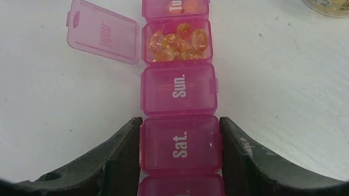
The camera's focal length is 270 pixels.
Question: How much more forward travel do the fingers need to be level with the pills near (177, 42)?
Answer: 3.5 cm

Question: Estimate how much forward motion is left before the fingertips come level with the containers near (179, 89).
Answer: 0.8 cm

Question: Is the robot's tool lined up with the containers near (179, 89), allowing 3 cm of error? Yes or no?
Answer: yes

